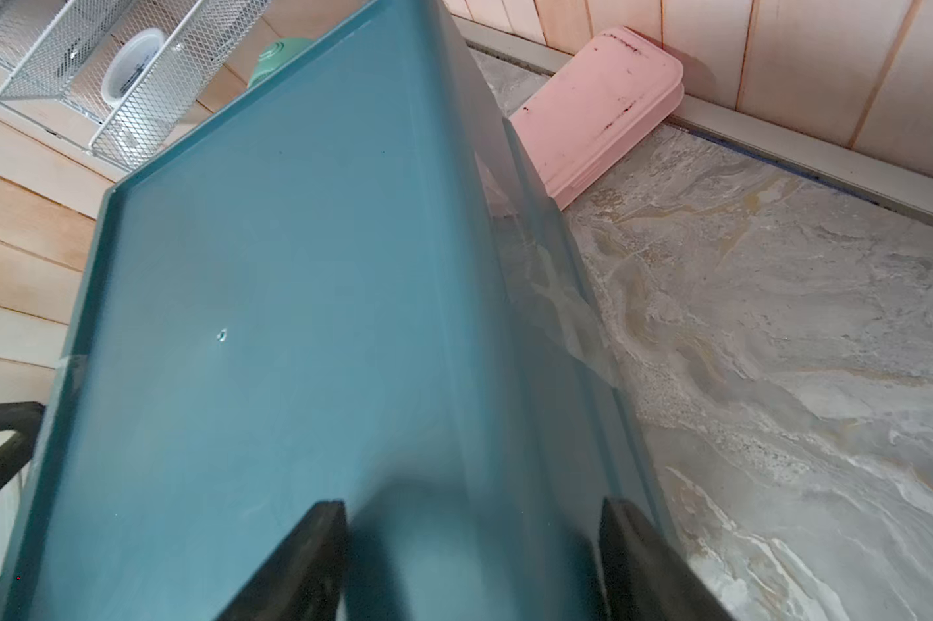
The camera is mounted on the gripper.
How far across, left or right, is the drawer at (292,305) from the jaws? Looks like 0.054 m to the left.
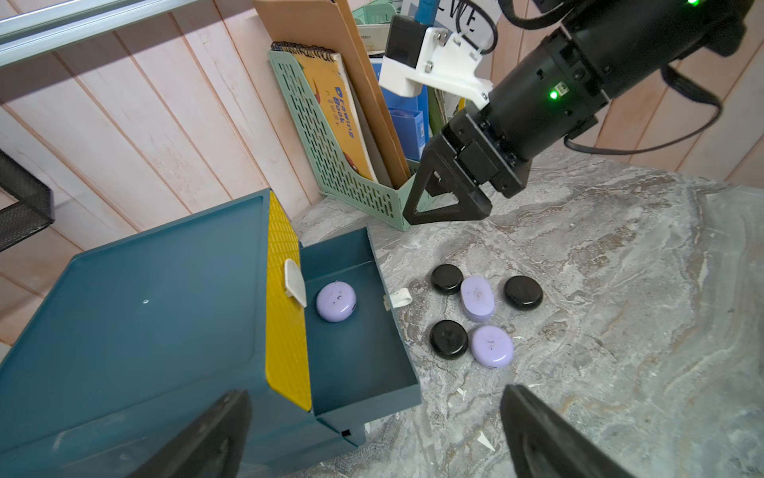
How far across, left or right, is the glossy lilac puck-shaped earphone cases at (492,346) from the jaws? Looks like 0.143 m to the right.
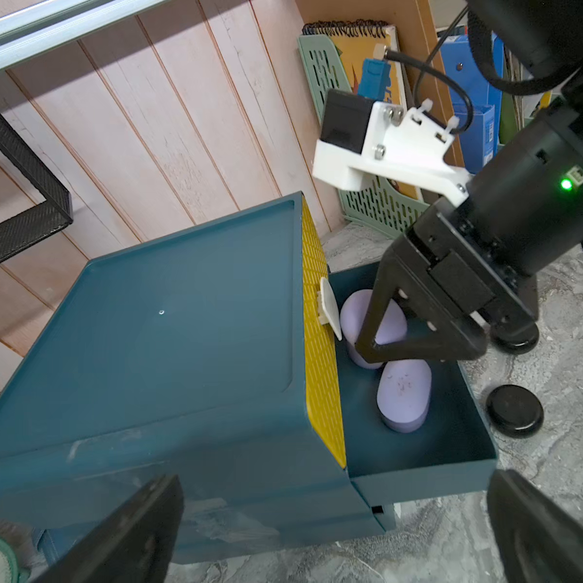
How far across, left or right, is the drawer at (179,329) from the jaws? Looks like 0.093 m to the left.
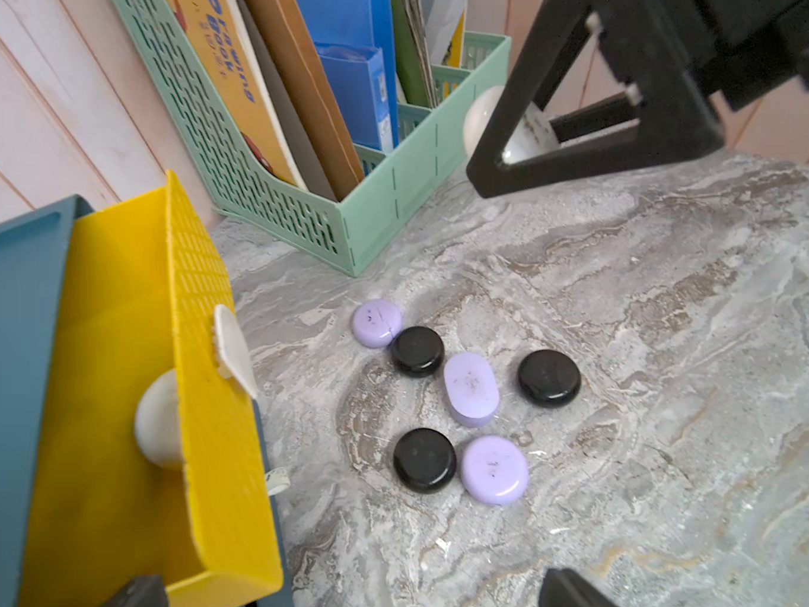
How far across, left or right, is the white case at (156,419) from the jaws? Looks like 0.086 m to the left.
